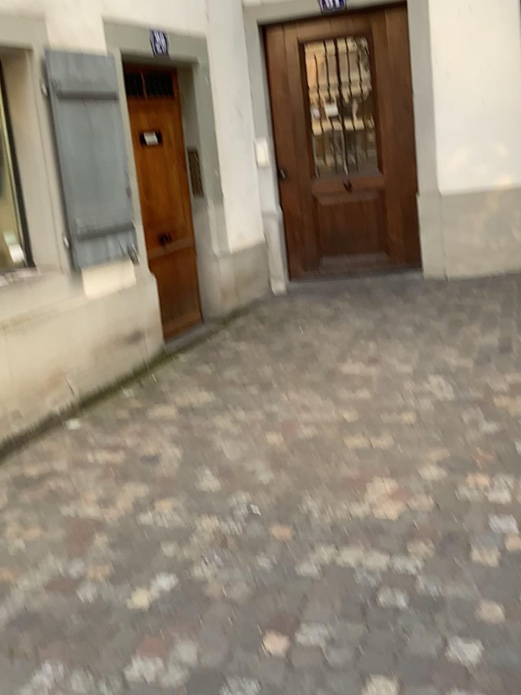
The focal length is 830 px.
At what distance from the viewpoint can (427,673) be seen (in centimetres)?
225

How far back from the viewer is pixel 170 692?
227 cm

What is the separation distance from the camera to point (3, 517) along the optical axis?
3387 mm

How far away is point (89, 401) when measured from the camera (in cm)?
475

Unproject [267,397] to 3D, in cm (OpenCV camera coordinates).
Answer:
(4, 26, 442)

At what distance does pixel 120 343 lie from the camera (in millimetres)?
4959

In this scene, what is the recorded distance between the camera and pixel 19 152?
176 inches

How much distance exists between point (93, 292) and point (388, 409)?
6.08 ft

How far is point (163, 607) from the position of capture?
2658mm

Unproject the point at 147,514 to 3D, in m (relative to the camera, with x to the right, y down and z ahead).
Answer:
(-0.44, 0.65, 3.27)

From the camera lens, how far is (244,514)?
3.18 metres

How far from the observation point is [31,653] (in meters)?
2.49

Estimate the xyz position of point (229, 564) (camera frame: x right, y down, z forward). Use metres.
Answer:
(-0.11, 0.74, 2.85)

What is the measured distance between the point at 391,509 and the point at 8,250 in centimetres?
273
